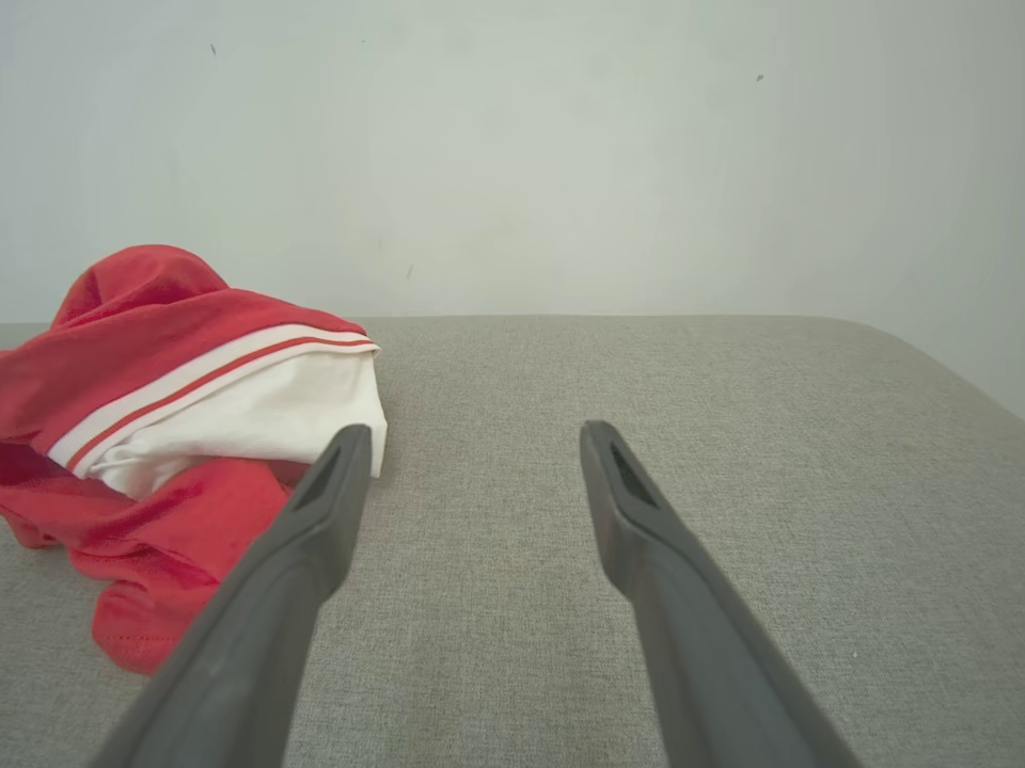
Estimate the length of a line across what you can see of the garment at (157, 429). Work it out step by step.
Actual size: about 17.1 cm
Endpoints: (26, 545), (297, 306)
Size in pixels = sqrt((297 - 26)^2 + (545 - 306)^2) = 361 px
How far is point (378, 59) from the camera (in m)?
0.547
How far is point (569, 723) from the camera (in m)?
0.187
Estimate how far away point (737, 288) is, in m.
0.644
